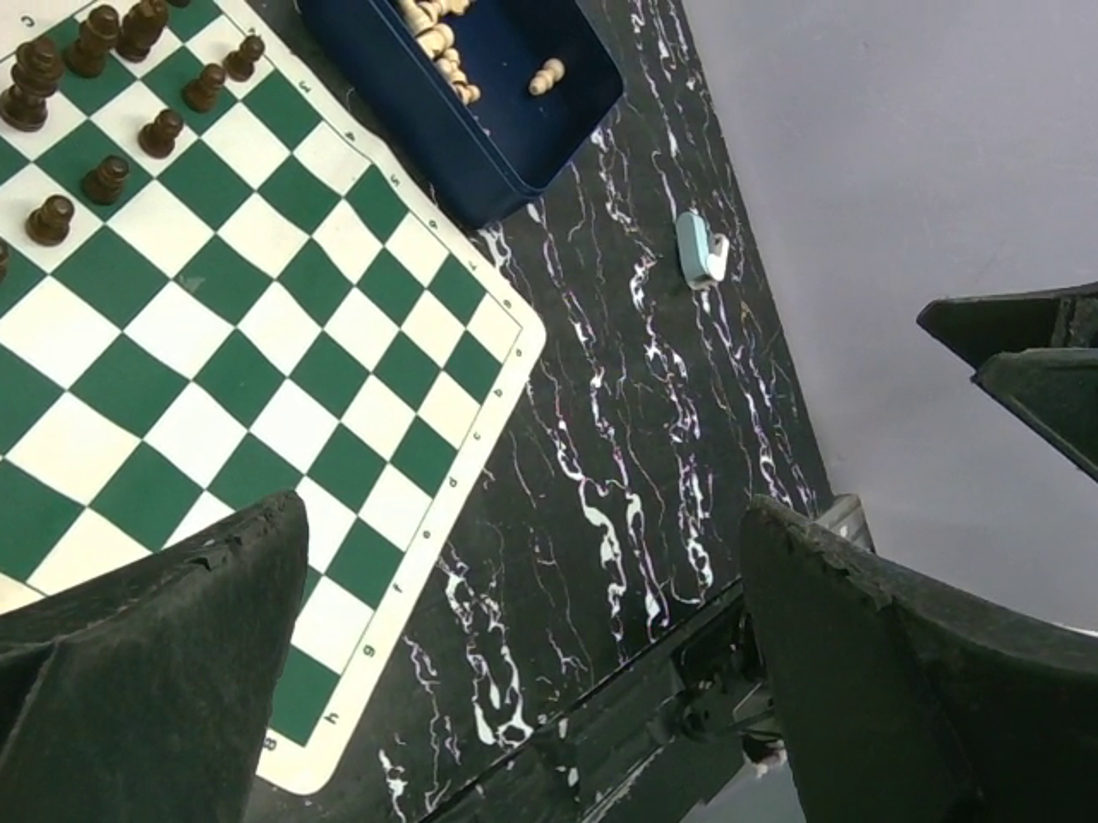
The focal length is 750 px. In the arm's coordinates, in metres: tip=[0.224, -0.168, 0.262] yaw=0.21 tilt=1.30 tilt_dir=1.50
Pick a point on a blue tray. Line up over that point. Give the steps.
Blue tray: at (493, 150)
Spot straight below the gripper: (125, 582)
Gap right in the image ≈ 0.151 m
Gap up in the image ≈ 0.266 m
Image right, in the arm's axes = (cos(yaw), sin(yaw)) = (cos(0.21), sin(0.21)) = (0.978, 0.208)
Image up, in the arm's axes = (-sin(yaw), cos(yaw)) = (-0.208, 0.978)
Move = gap right × image right + gap up × image up = 0.151 × (0.978, 0.208) + 0.266 × (-0.208, 0.978) = (0.092, 0.292) m
Goal = tip + move = (0.224, -0.168) + (0.092, 0.292) = (0.316, 0.124) m
Length of the move = √(0.092² + 0.292²) = 0.306 m
Lined up before the move (within 0.02 m)? 0.306 ≥ 0.02, so no
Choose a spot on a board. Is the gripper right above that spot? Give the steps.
Board: at (265, 338)
Spot straight below the gripper: (125, 582)
Gap right in the image ≈ 0.048 m
Gap up in the image ≈ 0.128 m
Image right, in the arm's axes = (cos(yaw), sin(yaw)) = (cos(0.21), sin(0.21)) = (0.978, 0.208)
Image up, in the arm's axes = (-sin(yaw), cos(yaw)) = (-0.208, 0.978)
Move = gap right × image right + gap up × image up = 0.048 × (0.978, 0.208) + 0.128 × (-0.208, 0.978) = (0.020, 0.135) m
Goal = tip + move = (0.224, -0.168) + (0.020, 0.135) = (0.244, -0.033) m
Length of the move = √(0.020² + 0.135²) = 0.136 m
Lined up (within 0.02 m)? 0.136 ≥ 0.02, so no
